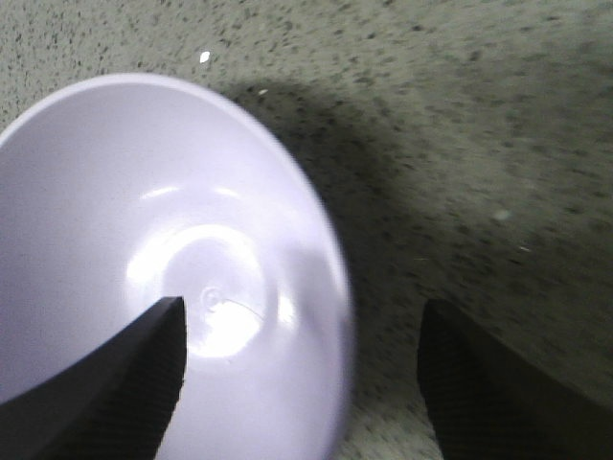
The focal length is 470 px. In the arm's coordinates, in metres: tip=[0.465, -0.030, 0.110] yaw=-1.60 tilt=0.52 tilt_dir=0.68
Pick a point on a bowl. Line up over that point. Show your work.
Bowl: pixel (146, 191)
Spot straight below the gripper: (327, 318)
Error right in the image ≈ -0.073 m
Error up in the image ≈ 0.038 m
Image right, in the arm's axes = (cos(yaw), sin(yaw)) = (cos(-1.60), sin(-1.60)) = (-0.029, -1.000)
Image up, in the arm's axes = (-sin(yaw), cos(yaw)) = (1.000, -0.029)
Move = error right × image right + error up × image up = -0.073 × (-0.029, -1.000) + 0.038 × (1.000, -0.029) = (0.040, 0.072) m
Goal = tip + move = (0.465, -0.030) + (0.040, 0.072) = (0.505, 0.042) m
Length of the move = √(0.040² + 0.072²) = 0.082 m
Already lined up (within 0.02 m)? 0.082 ≥ 0.02, so no
